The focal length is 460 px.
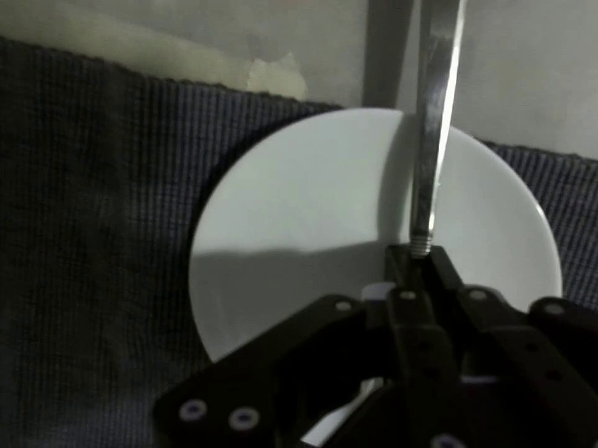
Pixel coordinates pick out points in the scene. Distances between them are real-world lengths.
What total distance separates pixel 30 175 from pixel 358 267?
0.475 ft

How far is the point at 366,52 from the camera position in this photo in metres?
0.174

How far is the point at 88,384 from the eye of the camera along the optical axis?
0.730 feet

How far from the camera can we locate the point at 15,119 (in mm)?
200

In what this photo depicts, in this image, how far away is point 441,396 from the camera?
79 millimetres

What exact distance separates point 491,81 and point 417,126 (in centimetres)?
4.3

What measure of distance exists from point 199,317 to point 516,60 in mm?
157

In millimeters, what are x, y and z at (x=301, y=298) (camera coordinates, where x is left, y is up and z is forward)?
(-1, -29, 180)

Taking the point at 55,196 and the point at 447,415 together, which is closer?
the point at 447,415

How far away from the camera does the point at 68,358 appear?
0.221 m

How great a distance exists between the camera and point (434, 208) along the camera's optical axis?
152mm

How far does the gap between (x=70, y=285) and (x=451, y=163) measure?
0.566 feet

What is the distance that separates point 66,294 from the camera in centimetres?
21.5

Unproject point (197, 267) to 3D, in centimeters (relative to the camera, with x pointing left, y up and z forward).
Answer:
(3.9, -1.7, 18.3)

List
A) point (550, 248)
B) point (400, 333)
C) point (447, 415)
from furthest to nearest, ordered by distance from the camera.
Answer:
point (550, 248), point (400, 333), point (447, 415)

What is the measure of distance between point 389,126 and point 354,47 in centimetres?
4.0

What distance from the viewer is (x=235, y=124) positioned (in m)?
0.187

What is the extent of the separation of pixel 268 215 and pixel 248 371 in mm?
86

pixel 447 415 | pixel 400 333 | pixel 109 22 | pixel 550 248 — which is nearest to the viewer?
pixel 447 415

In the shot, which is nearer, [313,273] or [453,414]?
[453,414]

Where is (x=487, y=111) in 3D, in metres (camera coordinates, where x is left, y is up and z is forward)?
(-0.071, 0.043, 0.168)

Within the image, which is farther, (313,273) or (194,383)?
(313,273)

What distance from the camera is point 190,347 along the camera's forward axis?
20.8 centimetres
